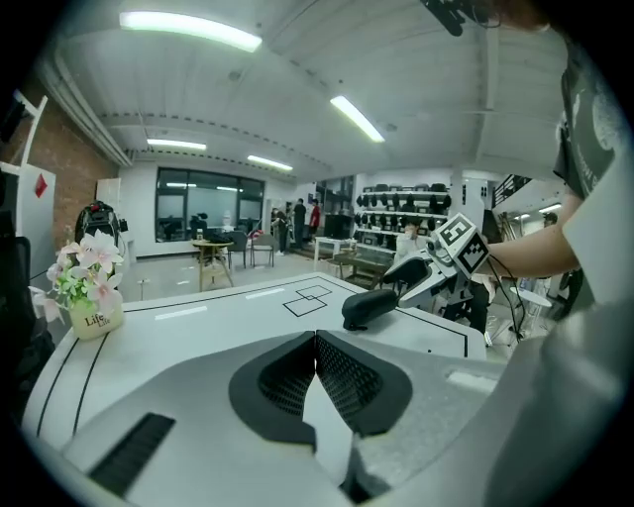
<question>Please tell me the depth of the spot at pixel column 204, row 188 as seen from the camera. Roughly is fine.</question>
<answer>12 ft</answer>
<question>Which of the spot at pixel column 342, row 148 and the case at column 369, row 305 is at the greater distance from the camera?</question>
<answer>the spot at pixel column 342, row 148</answer>
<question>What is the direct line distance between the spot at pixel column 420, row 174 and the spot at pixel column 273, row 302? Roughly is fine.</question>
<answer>16 ft</answer>
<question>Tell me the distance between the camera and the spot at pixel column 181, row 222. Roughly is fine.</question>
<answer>11 ft</answer>
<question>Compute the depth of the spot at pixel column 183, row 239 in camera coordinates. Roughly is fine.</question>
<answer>12 ft</answer>
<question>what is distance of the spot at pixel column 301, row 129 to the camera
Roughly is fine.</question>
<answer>8 ft</answer>
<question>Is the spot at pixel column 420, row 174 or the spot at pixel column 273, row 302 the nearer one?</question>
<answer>the spot at pixel column 273, row 302</answer>
